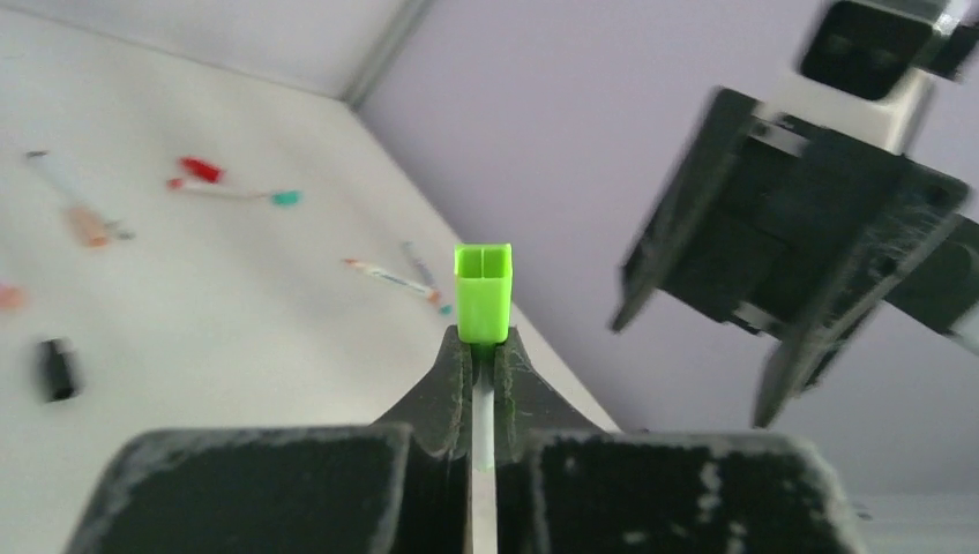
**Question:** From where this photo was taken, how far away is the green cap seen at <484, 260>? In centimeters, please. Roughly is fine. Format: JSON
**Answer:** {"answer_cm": 12}

